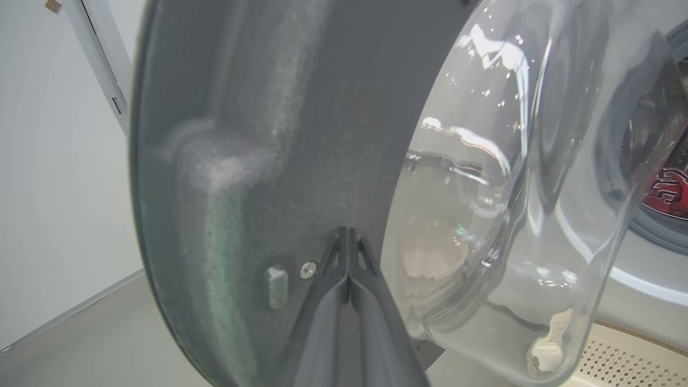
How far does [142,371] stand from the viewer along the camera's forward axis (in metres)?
0.52

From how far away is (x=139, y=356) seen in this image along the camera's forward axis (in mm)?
550

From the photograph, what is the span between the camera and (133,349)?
0.56 meters

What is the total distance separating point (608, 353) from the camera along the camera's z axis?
1.359ft

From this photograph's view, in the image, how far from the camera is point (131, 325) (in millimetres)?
611
